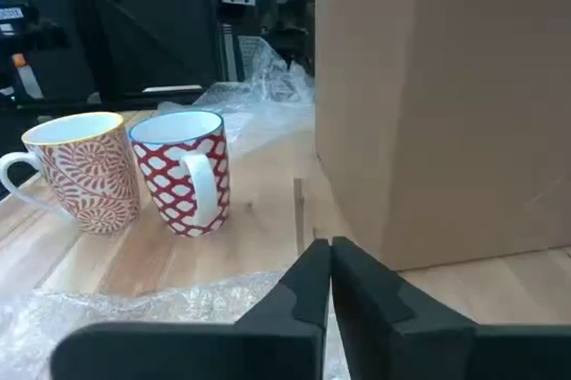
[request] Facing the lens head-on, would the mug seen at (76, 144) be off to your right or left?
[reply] Right.
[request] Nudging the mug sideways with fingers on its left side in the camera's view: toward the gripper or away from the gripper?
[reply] Toward the gripper.
